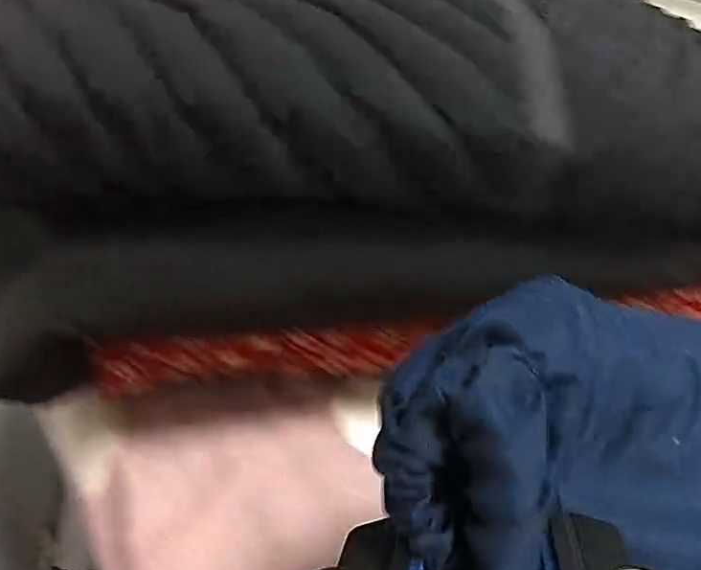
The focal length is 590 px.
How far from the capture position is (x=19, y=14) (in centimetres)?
19.3

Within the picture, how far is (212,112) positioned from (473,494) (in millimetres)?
166

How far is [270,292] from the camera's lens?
0.244m

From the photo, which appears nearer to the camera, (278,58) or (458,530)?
(458,530)

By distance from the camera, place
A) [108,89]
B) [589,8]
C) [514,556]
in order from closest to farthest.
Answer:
[514,556] < [108,89] < [589,8]

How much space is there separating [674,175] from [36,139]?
27.1 centimetres

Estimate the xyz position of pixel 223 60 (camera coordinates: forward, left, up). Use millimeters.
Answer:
(202, 49, 80)

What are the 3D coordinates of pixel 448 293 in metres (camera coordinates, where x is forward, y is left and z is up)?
(0.263, -0.044, -0.004)

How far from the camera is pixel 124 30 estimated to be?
0.649ft

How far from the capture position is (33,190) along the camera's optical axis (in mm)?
213

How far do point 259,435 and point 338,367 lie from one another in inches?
2.27

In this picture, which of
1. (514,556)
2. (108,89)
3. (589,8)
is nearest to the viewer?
(514,556)

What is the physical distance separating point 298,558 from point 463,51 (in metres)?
0.230

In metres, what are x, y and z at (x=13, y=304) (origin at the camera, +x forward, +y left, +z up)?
(0.232, 0.150, -0.006)

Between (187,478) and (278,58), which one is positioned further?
(187,478)

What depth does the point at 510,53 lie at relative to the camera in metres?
0.224

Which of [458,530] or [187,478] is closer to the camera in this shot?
[458,530]

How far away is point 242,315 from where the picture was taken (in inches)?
9.71

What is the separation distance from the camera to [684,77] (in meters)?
0.247

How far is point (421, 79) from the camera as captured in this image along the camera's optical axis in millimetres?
213

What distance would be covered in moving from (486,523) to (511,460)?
1.0cm

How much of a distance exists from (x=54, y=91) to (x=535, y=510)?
20.8 cm

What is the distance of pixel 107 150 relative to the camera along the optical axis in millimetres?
205
